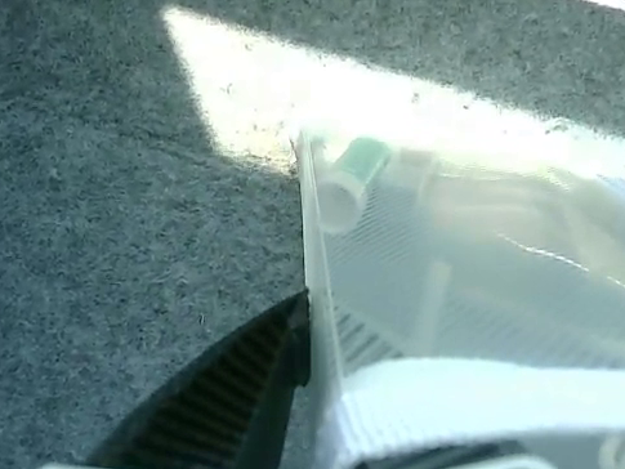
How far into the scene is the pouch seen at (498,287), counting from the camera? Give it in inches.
Close to 10 in.
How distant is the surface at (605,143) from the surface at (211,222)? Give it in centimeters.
About 20 cm.
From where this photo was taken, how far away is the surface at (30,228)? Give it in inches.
11 in or so.
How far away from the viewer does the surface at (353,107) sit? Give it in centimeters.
That's 29 cm.
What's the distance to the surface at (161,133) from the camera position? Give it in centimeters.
29 cm or so.
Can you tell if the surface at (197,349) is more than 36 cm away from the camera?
No
